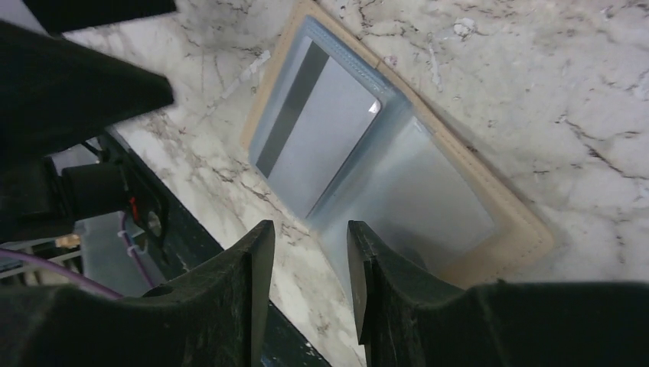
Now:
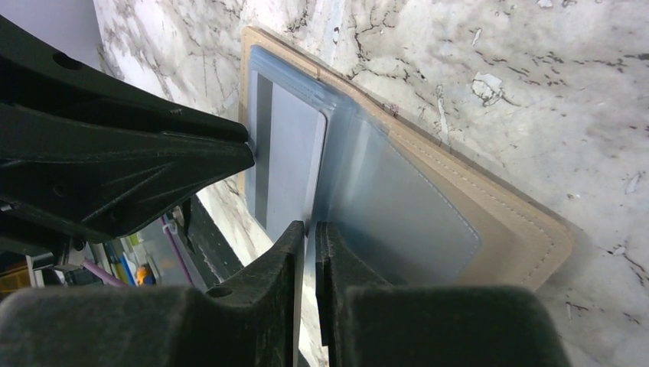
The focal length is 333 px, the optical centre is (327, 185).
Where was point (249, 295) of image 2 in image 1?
on the gripper
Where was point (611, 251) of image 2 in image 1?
[558, 121]
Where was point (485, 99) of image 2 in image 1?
[463, 35]
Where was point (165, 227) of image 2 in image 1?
[131, 249]
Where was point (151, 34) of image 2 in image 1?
[140, 45]
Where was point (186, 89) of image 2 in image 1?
[178, 90]
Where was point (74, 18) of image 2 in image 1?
hidden
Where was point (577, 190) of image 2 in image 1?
[532, 84]
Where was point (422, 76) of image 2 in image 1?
[415, 29]
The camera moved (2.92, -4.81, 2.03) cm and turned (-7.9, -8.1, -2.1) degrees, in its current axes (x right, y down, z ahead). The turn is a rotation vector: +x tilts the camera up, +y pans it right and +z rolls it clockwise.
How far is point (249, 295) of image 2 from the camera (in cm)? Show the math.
Same point in image 1: it moves with the camera, so can't triangulate
Estimated depth ≈ 6.9 cm
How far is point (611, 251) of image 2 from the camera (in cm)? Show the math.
Same point in image 1: (558, 121)
Lens distortion: small
Corrected for the turn = (558, 121) rotated by (7.9, 8.1, 2.1) degrees = (651, 71)
Shift in y = 71 − 251 = -180 px
Pixels from centre = 71 − 185 = -114 px
Depth = (focal length × move down − pixels from centre × move ahead) / shift = (333 × (-4.81) − (-114) × 2.03) / (-180) = (-1601.73 − (-231.42)) / (-180) = -1370.31 / (-180) = 7.6 cm
